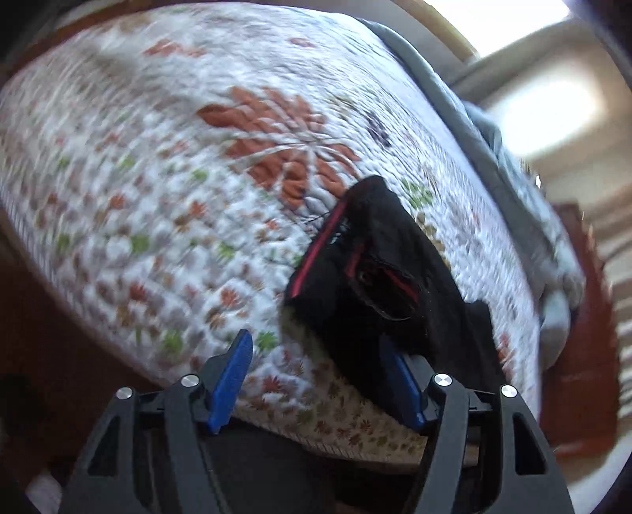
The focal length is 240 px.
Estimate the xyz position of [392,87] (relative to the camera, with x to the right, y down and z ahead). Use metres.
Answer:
(0.258, -0.611, 0.615)

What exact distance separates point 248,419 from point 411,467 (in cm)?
23.7

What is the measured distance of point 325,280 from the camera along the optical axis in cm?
17.6

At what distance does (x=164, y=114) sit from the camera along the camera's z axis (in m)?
0.144

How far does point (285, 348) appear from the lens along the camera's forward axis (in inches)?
6.13

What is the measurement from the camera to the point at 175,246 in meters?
0.132

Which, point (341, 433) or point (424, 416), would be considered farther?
point (341, 433)

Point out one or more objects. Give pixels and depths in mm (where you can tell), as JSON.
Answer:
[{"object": "quilted bedspread", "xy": [178, 178], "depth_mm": 142}, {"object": "grey duvet", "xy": [514, 166]}]

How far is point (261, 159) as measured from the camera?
0.190m

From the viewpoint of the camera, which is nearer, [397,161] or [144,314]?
[144,314]

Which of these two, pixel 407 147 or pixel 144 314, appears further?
pixel 407 147

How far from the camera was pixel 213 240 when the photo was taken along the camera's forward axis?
0.148 metres

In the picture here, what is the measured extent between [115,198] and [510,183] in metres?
1.201

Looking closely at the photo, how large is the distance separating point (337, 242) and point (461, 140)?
1041mm

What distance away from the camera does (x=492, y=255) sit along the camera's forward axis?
0.516 meters

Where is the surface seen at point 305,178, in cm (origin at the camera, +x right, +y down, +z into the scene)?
(-1.0, -8.4, 21.4)

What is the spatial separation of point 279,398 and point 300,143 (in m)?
0.226

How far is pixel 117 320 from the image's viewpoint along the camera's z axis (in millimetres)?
102
